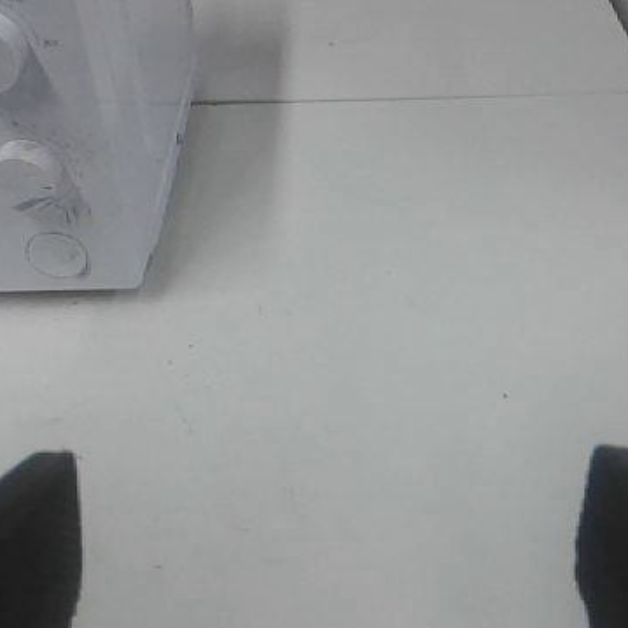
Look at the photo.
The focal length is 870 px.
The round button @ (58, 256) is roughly 3.4 cm across.
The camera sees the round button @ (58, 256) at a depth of 52.6 cm.
